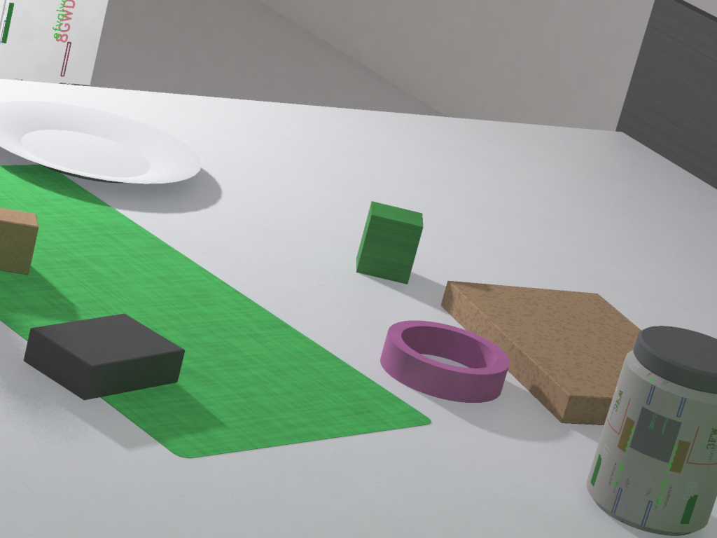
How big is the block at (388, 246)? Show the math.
True size ≈ 6.3 cm
Edges: (380, 277), (399, 207)
Size in pixels = √((399 - 380)² + (277 - 207)²) = 73 px
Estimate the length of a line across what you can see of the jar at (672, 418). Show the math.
True size ≈ 14.6 cm
Edges: (638, 529), (700, 332)
Size in pixels = √((700 - 638)² + (529 - 332)²) = 207 px
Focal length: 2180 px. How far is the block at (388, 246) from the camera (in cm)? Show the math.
Distance from the camera = focal length · true size / size in pixels = 2180 · 6.3 / 73 = 188.1 cm
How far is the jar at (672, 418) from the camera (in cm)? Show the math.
Distance from the camera = focal length · true size / size in pixels = 2180 · 14.6 / 207 = 153.8 cm
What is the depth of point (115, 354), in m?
1.497
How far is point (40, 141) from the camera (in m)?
1.971
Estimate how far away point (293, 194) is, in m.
2.026
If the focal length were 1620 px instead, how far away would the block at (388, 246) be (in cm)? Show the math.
Distance from the camera = focal length · true size / size in pixels = 1620 · 6.3 / 73 = 139.8 cm
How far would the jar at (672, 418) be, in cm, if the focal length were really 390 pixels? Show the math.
Distance from the camera = focal length · true size / size in pixels = 390 · 14.6 / 207 = 27.5 cm
